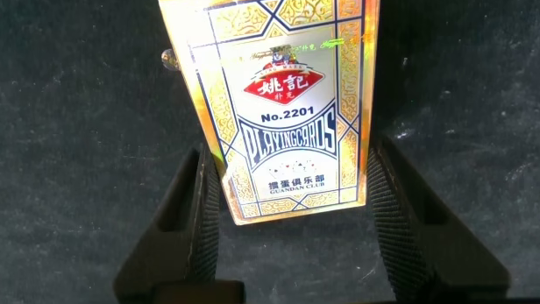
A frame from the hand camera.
cream playing-card box pixel ... column 285, row 108
